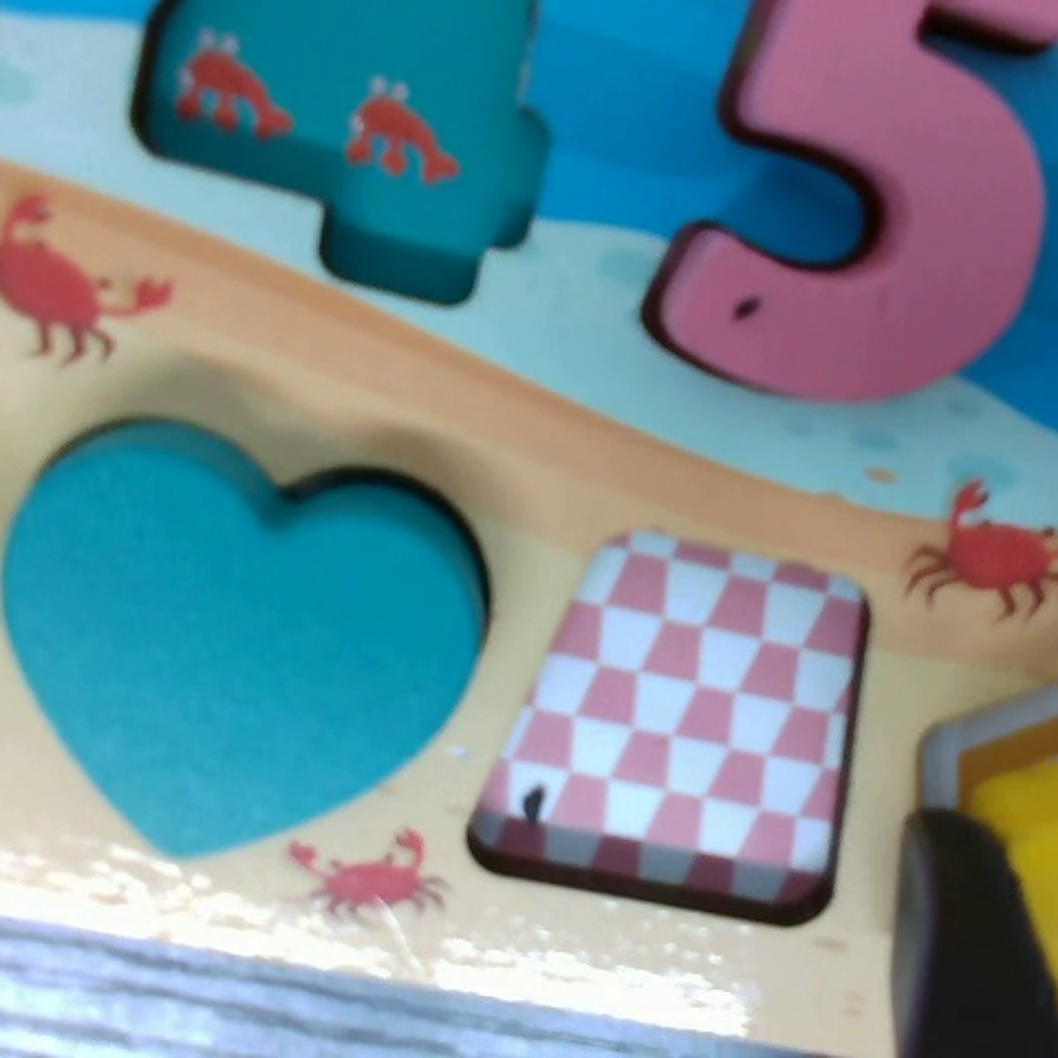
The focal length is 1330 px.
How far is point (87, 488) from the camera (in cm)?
8.2
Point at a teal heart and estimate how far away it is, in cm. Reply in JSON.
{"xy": [243, 649], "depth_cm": 8.7}
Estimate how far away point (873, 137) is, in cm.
8.2
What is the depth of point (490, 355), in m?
0.09
